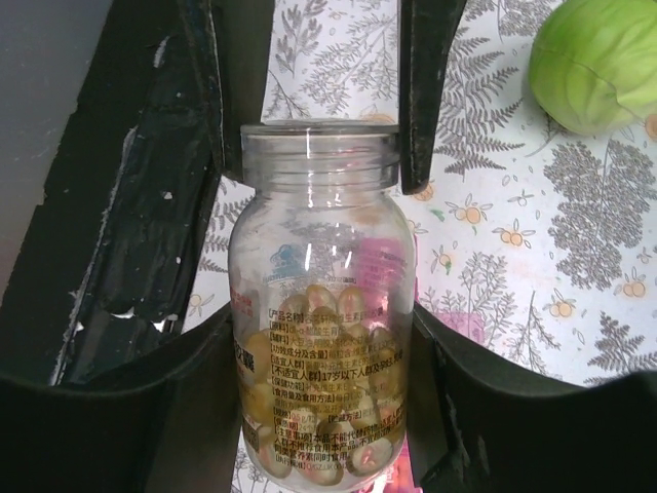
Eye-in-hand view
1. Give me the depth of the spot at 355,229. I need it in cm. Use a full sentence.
Seen from the camera, the spot at 355,229 lies at a depth of 9.1 centimetres.
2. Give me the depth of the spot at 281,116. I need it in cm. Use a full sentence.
Seen from the camera, the spot at 281,116 lies at a depth of 32.5 centimetres.
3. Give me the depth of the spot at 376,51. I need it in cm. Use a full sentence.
Seen from the camera, the spot at 376,51 lies at a depth of 34.3 centimetres.
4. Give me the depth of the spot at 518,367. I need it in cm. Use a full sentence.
Seen from the camera, the spot at 518,367 lies at a depth of 8.4 centimetres.
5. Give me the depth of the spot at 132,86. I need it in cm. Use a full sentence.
Seen from the camera, the spot at 132,86 lies at a depth of 33.0 centimetres.
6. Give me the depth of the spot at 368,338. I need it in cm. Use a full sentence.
Seen from the camera, the spot at 368,338 lies at a depth of 9.5 centimetres.
